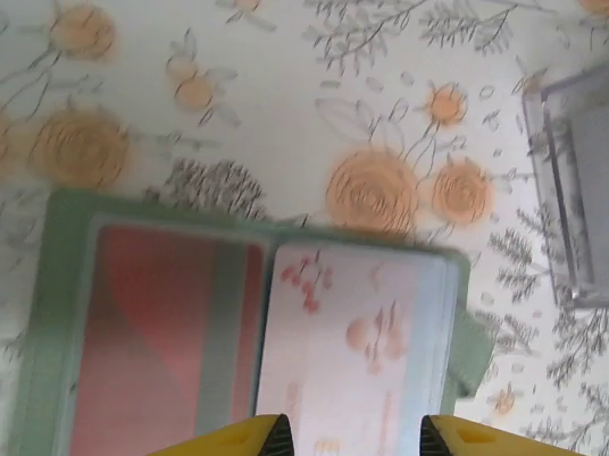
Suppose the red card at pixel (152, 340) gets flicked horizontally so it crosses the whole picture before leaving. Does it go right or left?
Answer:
right
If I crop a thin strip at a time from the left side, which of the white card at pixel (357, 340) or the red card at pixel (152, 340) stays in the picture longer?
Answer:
the white card
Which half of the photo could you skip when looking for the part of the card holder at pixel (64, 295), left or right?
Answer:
right
